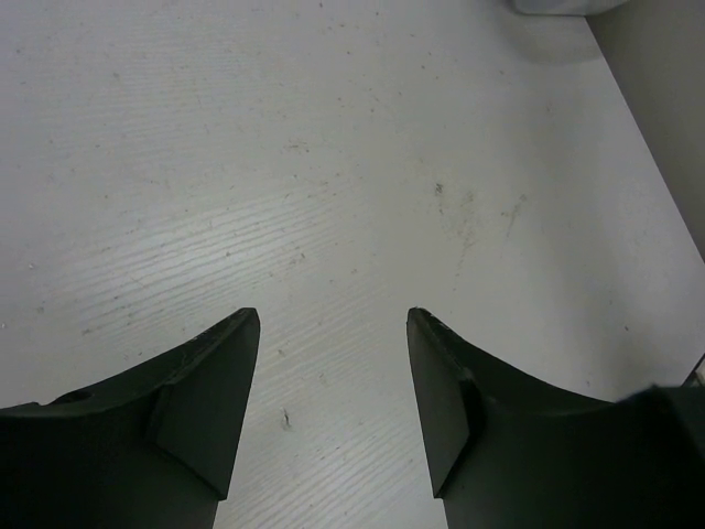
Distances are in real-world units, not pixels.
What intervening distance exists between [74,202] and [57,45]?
83mm

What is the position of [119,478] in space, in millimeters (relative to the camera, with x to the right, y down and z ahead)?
(-33, 31, 62)

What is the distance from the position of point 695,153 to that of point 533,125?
0.289 meters

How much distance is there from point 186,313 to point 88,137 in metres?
0.099

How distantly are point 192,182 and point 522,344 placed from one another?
26.1cm

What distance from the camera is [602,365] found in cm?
37.2

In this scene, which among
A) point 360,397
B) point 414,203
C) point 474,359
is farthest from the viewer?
point 414,203

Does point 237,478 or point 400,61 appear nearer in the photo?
point 237,478

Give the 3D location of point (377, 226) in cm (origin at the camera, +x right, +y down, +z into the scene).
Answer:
(2.2, -2.9, 28.5)

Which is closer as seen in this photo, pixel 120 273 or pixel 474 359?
pixel 474 359

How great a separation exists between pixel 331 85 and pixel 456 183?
0.396ft

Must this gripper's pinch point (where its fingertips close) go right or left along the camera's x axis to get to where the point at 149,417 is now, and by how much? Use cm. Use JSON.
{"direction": "left", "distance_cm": 2.7}

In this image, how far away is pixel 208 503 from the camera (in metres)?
0.099

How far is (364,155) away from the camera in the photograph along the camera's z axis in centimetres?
29.5

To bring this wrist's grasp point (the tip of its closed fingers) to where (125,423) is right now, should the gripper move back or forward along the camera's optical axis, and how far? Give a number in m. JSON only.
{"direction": "back", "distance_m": 0.087}

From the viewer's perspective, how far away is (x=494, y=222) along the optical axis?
34.6cm

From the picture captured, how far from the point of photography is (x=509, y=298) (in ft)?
1.094

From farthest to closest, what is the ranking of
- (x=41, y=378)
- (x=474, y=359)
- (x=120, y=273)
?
1. (x=120, y=273)
2. (x=41, y=378)
3. (x=474, y=359)

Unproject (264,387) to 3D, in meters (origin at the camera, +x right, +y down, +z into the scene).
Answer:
(-0.041, 0.061, 0.223)

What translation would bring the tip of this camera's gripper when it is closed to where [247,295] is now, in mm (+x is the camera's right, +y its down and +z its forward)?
(-47, -3, 81)

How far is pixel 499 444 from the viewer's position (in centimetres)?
6.1

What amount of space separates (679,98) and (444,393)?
0.635 meters

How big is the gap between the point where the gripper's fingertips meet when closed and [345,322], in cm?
10.8

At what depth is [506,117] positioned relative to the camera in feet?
1.282

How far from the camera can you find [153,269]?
0.689 ft

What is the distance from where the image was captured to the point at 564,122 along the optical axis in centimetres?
44.0

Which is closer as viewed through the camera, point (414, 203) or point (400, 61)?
point (414, 203)
